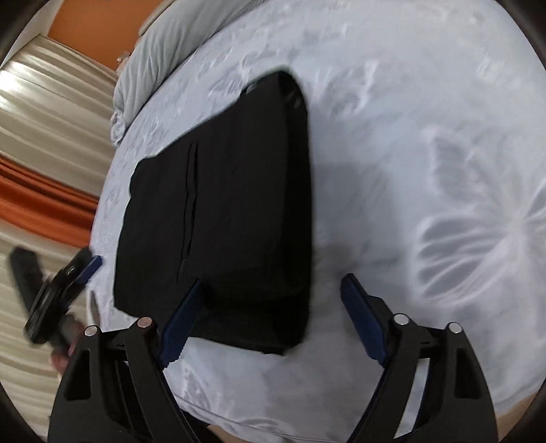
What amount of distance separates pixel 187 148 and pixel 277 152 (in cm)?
12.9

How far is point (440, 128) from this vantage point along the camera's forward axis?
0.299 ft

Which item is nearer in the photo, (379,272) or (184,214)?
(379,272)

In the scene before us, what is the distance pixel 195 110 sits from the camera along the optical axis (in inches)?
12.06

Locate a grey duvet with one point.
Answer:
(163,41)

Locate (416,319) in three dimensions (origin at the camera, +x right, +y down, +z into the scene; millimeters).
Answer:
(75, 51, 80)

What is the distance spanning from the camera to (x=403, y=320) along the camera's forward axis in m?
0.065

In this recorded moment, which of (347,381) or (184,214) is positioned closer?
(347,381)

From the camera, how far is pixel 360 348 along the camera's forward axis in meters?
0.091

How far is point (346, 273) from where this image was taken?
0.358 feet

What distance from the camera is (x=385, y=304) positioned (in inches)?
3.06

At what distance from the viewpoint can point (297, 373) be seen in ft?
0.348

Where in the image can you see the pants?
(218,211)

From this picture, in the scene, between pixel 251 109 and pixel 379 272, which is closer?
pixel 379 272

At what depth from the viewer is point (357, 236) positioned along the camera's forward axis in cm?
11.1

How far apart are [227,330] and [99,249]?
64.5 centimetres

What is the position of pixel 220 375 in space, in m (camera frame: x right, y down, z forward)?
(-0.042, 0.128, 0.136)

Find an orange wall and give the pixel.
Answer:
(85,24)

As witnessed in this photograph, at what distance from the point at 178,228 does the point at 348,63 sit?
226 mm

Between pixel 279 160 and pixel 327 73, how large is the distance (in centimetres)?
12.8
